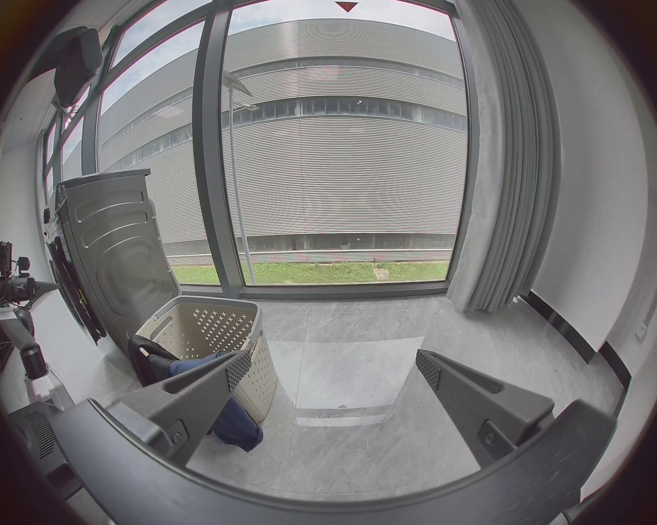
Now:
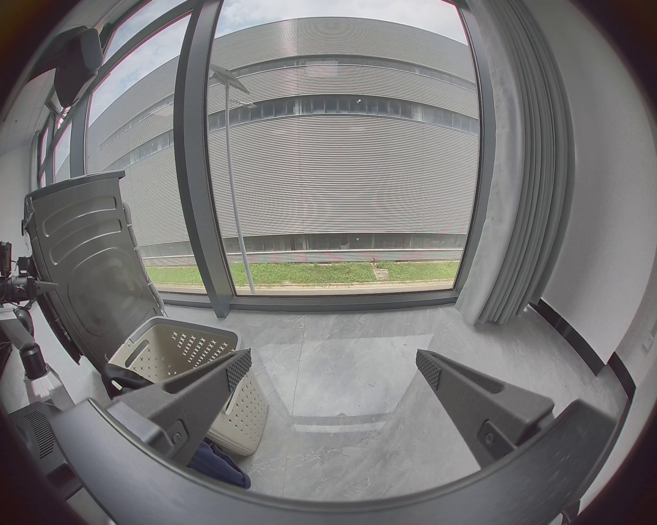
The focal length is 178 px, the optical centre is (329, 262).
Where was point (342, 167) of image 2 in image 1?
[342, 170]
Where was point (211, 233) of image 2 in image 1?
[225, 229]
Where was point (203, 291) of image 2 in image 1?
[216, 283]
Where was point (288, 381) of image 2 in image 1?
[294, 357]
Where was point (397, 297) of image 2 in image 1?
[393, 287]
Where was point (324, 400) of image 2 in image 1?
[327, 372]
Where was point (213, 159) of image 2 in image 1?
[228, 161]
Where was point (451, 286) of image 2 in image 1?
[443, 279]
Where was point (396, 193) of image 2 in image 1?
[390, 192]
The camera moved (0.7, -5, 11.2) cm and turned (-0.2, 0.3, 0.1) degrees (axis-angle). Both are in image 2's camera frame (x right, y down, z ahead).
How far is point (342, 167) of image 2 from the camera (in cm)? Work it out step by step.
Match in image 1: (342, 170)
Lens distortion: too large to triangulate
Estimated depth ~ 76.1 cm
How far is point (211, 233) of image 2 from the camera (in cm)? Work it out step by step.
Match in image 1: (225, 229)
Lens distortion: too large to triangulate
Estimated depth ~ 82.0 cm
